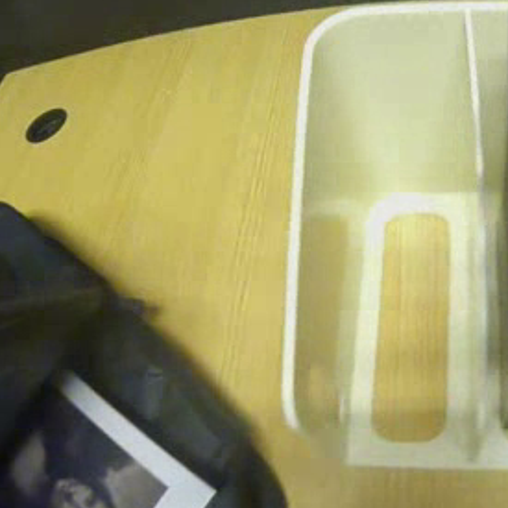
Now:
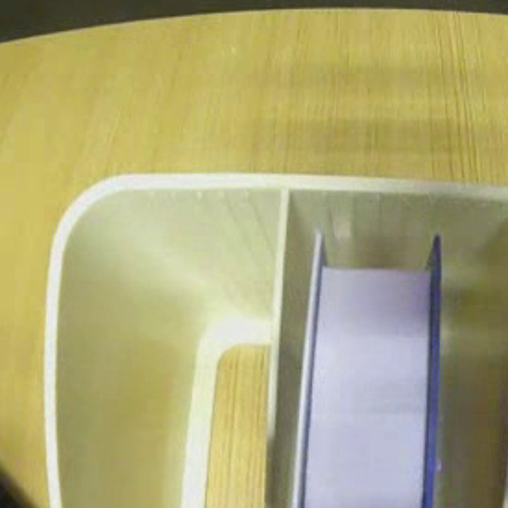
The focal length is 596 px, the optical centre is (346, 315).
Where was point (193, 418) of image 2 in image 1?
[366, 273]
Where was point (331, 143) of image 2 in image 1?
hidden
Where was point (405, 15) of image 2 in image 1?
[500, 3]
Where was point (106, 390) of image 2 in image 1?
[325, 180]
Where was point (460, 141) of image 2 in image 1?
out of view
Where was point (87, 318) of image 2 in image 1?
[319, 116]
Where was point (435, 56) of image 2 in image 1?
out of view
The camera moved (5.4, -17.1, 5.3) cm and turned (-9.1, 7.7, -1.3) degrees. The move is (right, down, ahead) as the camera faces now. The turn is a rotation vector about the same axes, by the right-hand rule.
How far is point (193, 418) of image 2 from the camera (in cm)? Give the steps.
Same point in image 1: (366, 273)
Lens distortion: too large to triangulate
Depth by eye ≈ 35.1 cm
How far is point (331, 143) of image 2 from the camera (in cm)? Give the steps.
Same point in image 1: hidden, so can't triangulate
Depth by eye ≈ 40.1 cm
